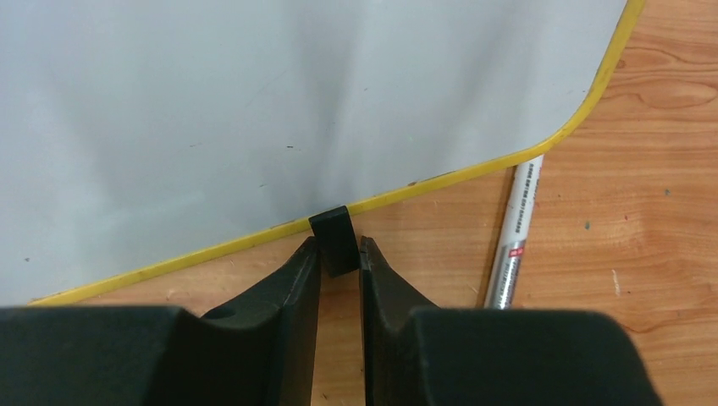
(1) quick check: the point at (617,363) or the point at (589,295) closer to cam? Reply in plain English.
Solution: Between the point at (589,295) and the point at (617,363), the nearer to the camera turns out to be the point at (617,363).
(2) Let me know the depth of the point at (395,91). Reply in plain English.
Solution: Measured from the camera, the point at (395,91) is 165mm away.
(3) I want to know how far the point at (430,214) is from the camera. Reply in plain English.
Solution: In this image, the depth of the point at (430,214) is roughly 161mm.
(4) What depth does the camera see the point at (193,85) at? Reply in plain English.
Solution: The camera is separated from the point at (193,85) by 157mm.
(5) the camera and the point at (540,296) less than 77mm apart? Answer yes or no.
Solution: no
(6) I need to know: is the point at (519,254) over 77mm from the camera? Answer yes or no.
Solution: yes
